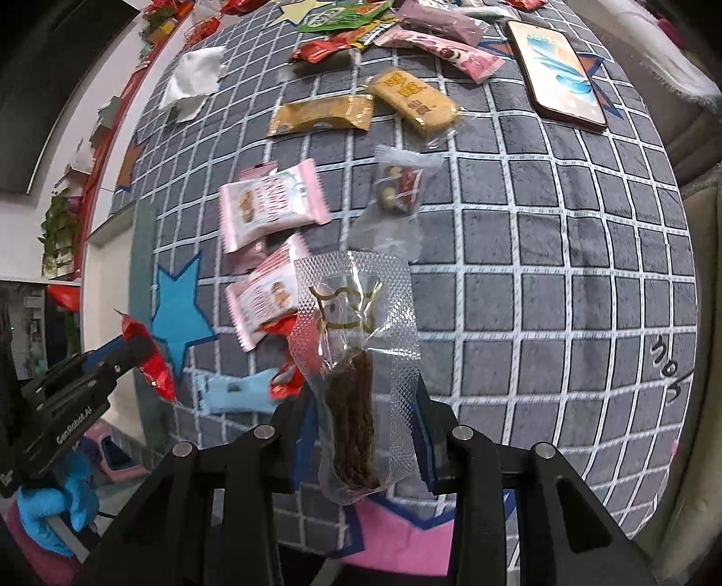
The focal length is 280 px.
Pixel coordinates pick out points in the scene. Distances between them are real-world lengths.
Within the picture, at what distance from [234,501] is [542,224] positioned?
0.688 feet

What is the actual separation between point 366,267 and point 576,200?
6.74 inches

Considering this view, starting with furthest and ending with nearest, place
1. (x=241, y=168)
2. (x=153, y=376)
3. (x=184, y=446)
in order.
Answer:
1. (x=241, y=168)
2. (x=153, y=376)
3. (x=184, y=446)

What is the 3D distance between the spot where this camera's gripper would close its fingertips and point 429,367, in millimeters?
59

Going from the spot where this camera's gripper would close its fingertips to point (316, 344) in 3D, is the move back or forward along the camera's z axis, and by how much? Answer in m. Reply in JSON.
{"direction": "back", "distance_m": 0.031}

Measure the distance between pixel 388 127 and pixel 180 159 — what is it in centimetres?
25.2

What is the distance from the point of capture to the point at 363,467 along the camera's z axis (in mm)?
97

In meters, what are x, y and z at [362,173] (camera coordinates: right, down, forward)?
(-0.001, -0.098, 0.186)

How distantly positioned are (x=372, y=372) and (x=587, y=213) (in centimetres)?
18.8

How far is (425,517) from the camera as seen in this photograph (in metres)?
0.16

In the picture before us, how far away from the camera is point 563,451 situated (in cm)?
14.3

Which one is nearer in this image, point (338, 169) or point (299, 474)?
point (299, 474)

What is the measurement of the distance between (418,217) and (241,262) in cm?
14.0

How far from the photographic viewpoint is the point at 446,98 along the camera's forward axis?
158 millimetres

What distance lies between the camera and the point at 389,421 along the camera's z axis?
0.325 ft

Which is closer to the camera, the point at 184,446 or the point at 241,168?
the point at 184,446

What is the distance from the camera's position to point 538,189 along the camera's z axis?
15.3 cm

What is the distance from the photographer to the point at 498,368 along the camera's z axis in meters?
0.16

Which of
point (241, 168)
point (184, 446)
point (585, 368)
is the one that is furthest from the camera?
point (241, 168)

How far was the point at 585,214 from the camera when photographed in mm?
144

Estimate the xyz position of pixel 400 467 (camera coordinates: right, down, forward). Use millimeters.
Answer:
(15, 68, 103)

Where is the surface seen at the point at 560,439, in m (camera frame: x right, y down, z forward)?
(0.140, 0.093, 0.144)

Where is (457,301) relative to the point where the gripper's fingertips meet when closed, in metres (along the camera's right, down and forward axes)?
(0.058, -0.040, 0.039)

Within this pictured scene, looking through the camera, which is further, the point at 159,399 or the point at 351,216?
the point at 159,399

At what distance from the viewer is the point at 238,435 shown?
8.22 inches

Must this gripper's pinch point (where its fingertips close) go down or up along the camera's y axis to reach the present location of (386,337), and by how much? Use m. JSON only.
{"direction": "up", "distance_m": 0.026}

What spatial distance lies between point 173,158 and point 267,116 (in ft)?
0.49
